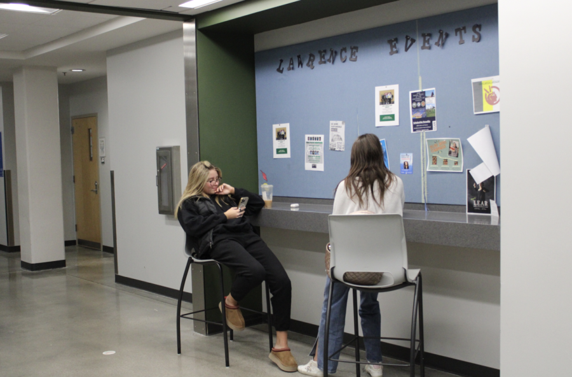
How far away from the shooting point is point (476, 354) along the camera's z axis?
306cm

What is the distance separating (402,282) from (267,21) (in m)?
2.21

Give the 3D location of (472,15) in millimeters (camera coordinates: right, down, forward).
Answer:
(1051, -973, 2977)

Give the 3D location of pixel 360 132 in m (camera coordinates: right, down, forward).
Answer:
(0.51, -0.38, 3.61)

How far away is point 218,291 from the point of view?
414cm

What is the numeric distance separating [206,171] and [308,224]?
0.81 metres

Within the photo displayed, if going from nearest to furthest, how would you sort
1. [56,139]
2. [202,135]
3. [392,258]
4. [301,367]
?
[392,258] < [301,367] < [202,135] < [56,139]

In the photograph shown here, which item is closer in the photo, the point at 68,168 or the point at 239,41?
the point at 239,41

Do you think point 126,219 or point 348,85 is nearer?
point 348,85

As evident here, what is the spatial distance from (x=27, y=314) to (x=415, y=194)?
3660 mm

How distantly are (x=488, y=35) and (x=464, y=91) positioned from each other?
1.07ft

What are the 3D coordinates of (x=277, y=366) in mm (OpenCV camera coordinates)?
(-56, 1153, 3428)

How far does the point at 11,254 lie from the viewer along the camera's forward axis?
825cm

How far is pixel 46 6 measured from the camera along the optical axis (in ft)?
11.4

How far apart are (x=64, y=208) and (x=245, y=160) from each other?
5.55m

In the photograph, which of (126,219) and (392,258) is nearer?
(392,258)

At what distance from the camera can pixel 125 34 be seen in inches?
200

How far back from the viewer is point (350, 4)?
3412 millimetres

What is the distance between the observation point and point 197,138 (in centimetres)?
402

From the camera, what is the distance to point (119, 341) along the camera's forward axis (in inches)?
157

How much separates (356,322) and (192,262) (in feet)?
4.12

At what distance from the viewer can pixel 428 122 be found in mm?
3242

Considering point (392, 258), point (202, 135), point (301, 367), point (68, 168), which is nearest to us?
point (392, 258)
